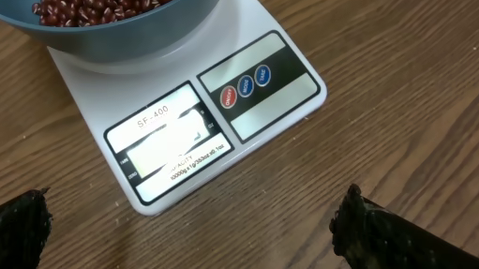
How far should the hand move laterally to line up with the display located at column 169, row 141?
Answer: Left 0.018 metres.
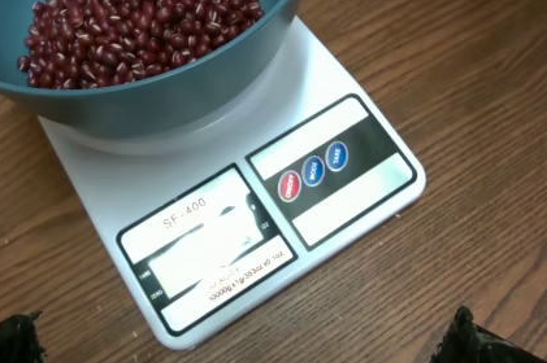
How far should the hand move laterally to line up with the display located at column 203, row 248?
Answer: Left 0.020 metres.
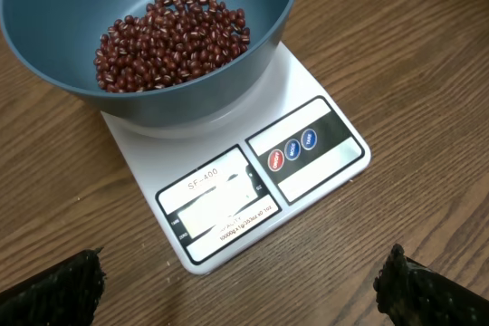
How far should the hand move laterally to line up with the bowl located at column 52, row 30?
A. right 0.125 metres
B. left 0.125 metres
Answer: B
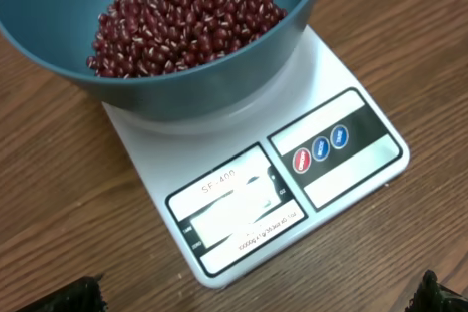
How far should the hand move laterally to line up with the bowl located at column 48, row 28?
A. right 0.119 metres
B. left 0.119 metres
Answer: B
